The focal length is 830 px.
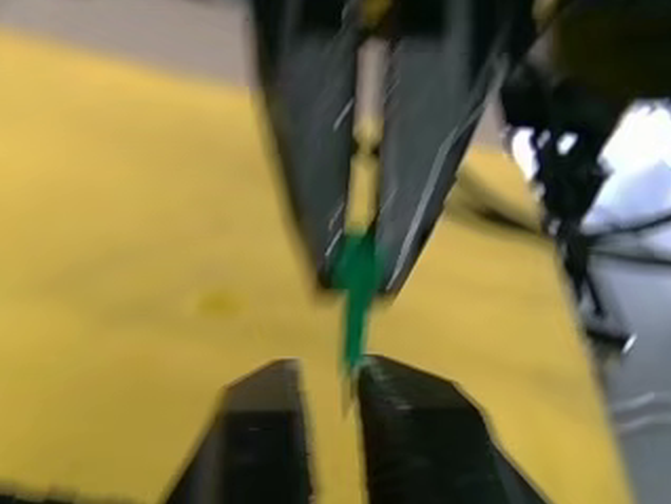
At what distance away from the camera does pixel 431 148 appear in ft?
0.33

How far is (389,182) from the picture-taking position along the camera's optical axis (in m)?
0.10

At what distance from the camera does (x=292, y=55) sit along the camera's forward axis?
0.11 meters

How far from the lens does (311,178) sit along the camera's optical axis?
10.0 cm

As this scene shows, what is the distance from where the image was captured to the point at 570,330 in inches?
15.68

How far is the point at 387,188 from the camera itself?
9.8 cm

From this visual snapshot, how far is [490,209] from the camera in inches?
18.95

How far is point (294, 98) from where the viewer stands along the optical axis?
0.10 m

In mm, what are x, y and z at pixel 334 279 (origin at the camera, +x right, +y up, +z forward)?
(0, -3, 103)

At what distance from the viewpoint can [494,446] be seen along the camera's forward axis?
7.6 cm
